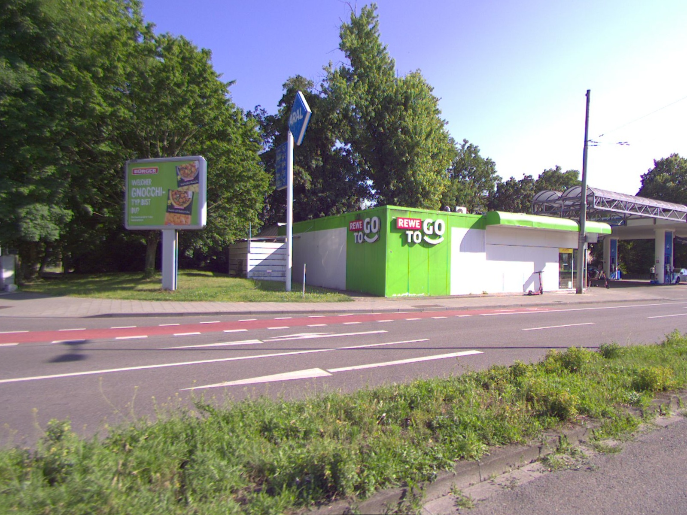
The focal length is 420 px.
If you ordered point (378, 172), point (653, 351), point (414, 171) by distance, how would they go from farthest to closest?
point (378, 172) → point (414, 171) → point (653, 351)

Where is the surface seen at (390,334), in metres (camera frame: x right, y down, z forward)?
(1.00, 1.55, 8.79)

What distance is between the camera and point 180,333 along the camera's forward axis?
9271 millimetres

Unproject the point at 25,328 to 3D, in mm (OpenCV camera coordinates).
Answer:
(-7105, 1526, 10003)

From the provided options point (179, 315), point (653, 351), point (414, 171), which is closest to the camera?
point (653, 351)

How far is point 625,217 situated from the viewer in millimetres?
33433

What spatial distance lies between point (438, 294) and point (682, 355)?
1272 cm

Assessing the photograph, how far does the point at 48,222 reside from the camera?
17748 mm

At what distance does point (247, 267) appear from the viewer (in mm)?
22663

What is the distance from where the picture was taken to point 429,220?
19.0 meters

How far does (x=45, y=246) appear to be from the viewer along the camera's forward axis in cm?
2463

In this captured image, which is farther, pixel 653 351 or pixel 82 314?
pixel 82 314

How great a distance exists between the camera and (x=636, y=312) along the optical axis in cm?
1295

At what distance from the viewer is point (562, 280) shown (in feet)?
80.5

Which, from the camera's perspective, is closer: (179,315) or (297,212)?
(179,315)

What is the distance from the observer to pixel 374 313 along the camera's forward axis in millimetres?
12899

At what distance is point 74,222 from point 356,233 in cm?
1616

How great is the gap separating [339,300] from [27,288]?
1352cm

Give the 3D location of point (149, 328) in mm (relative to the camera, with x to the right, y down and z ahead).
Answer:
(-4412, 1552, 9998)

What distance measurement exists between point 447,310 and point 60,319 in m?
11.1

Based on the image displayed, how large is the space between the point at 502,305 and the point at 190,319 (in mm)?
10856

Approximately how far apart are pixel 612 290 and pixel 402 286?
13.5 metres

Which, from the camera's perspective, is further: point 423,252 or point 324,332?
point 423,252
